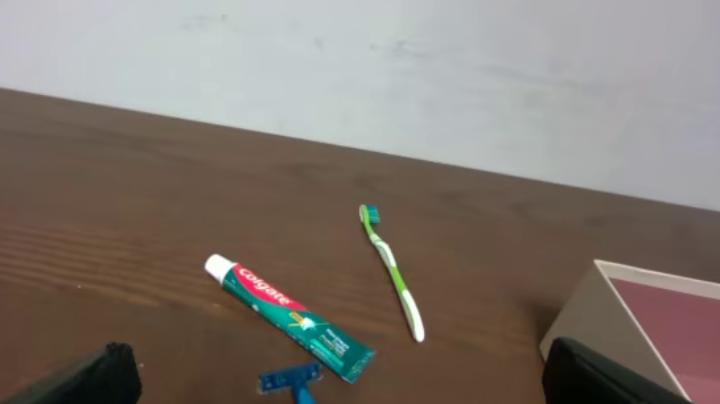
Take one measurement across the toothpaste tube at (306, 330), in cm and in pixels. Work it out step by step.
Real size ~ 14.4 cm
Opposite edges: (206, 264), (362, 368)
Apparent size = sqrt((362 - 206)**2 + (368 - 264)**2) = 187 px
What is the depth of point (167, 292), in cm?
32.8
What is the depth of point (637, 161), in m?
0.61
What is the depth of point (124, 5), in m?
0.53
